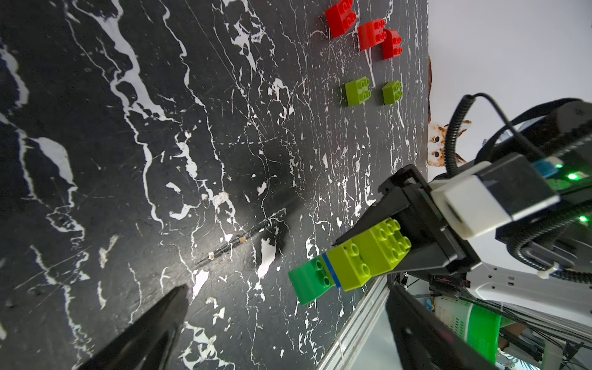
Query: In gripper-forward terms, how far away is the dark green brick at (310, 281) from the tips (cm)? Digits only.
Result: 6.2
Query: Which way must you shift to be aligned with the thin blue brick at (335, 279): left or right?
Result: right
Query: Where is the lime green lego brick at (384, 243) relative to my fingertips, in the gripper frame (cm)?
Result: 7.7 to the right / 2.8 down / 6.4 forward
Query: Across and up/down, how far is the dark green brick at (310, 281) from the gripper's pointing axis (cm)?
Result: 1.9 to the right / 6.7 down
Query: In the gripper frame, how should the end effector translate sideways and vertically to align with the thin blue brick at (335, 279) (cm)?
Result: 3.9 to the right / 5.8 down
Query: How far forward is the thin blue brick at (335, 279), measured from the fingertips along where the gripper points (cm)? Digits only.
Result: 5.7
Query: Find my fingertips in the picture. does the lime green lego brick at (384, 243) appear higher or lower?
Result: higher
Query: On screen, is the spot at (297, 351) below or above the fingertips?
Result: below
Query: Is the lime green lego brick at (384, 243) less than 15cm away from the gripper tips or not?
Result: yes
